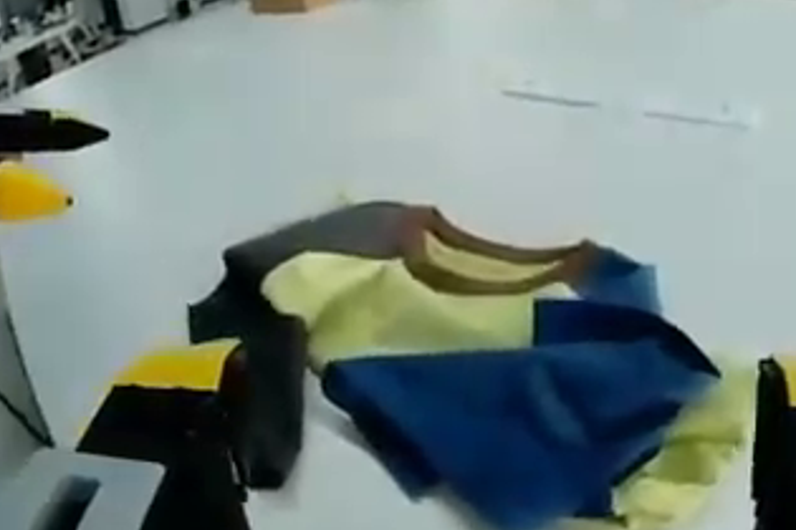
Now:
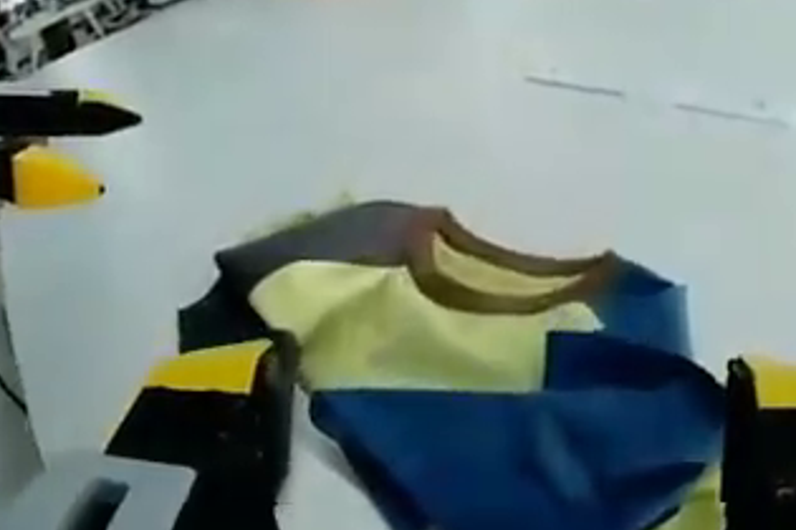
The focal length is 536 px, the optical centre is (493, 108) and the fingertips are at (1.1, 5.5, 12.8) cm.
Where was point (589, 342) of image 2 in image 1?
[572, 306]
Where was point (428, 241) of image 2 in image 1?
[420, 236]
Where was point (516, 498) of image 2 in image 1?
[515, 444]
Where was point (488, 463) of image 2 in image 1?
[488, 413]
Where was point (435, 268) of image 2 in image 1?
[428, 259]
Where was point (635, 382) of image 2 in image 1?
[615, 337]
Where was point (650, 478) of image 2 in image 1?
[633, 419]
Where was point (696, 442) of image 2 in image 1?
[673, 383]
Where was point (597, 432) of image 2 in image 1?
[584, 381]
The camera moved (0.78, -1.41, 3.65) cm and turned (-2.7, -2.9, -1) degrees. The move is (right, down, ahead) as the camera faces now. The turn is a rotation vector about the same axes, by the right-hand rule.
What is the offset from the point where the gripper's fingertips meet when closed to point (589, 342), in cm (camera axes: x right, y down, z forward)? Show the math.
In image 1: (572, 306)
Lens distortion: too large to triangulate
Depth by eye ~ 21.0 cm
Right of the camera ~ 4.1 cm
Down from the camera ~ 10.0 cm
Offset = (right, down, depth) - fingertips = (4.1, 10.0, 21.0) - (1.1, 5.5, 12.8) = (3.0, 4.5, 8.2) cm
Between the fingers? no
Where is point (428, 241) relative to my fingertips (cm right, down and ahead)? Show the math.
In image 1: (420, 236)
Lens distortion: small
With the camera's turn undone = (420, 236) rotated by (2.7, 2.9, 1) degrees = (446, 208)
Shift in y = 208 - 241 = -33 px
Pixels from centre = 208 - 108 = 100 px
Depth = (focal length * move down - pixels from centre * move ahead) / shift = (536 * (-1.41) - 100 * 3.65) / (-33) = (-755.76 - 365) / (-33) = -1120.76 / (-33) = 34.0 cm
Right of the camera ~ -4.2 cm
Down from the camera ~ 8.6 cm
Offset = (right, down, depth) - fingertips = (-4.2, 8.6, 34.0) - (1.1, 5.5, 12.8) = (-5.3, 3.1, 21.2) cm
Between the fingers? no
